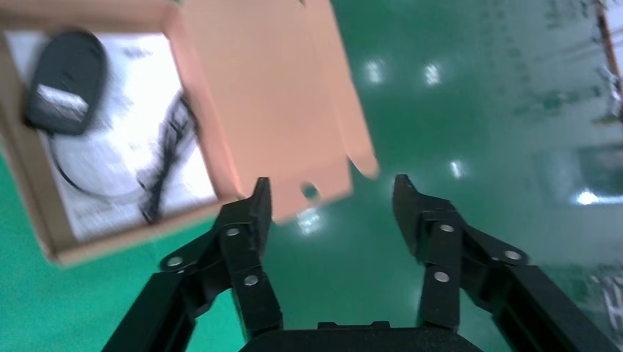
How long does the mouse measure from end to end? 10.6 cm
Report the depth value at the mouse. 29.7 cm
